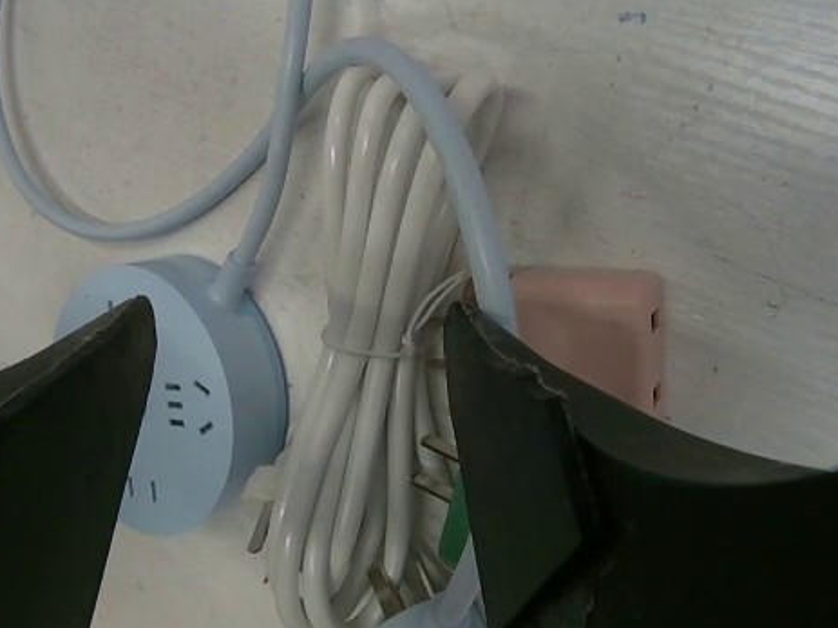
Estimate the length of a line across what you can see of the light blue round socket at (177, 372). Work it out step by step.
Real size: about 8.7 cm
Opposite edges: (139, 262), (222, 502)
Size in pixels = sqrt((222 - 139)^2 + (502 - 262)^2) = 254 px
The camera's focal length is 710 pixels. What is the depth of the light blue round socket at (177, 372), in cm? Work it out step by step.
Depth = focal length * real size / size in pixels = 710 * 8.7 / 254 = 24.3 cm
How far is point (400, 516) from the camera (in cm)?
20.7
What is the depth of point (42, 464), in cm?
9.3
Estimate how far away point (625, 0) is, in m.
0.179
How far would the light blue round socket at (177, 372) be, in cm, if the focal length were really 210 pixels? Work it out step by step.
Depth = focal length * real size / size in pixels = 210 * 8.7 / 254 = 7.2 cm
